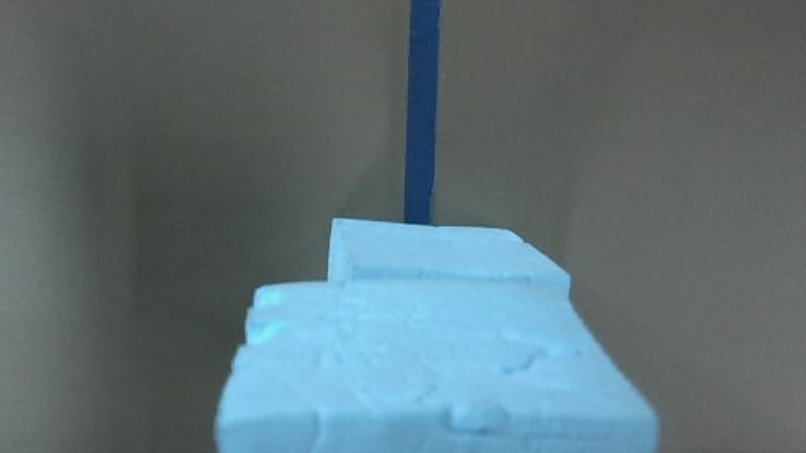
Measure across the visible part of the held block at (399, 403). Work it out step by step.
True size ≈ 6.7 cm
Edge pixels: (220, 403), (648, 403)
Size in pixels = 648 - 220 = 428 px
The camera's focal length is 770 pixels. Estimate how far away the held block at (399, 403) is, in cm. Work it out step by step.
Distance from the camera = focal length × true size / size in pixels = 770 × 6.7 / 428 = 12.1 cm
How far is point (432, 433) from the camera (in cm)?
11.6
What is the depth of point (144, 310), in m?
0.260
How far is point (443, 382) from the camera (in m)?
0.125
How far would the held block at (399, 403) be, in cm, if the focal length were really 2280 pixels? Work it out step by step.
Distance from the camera = focal length × true size / size in pixels = 2280 × 6.7 / 428 = 35.7 cm
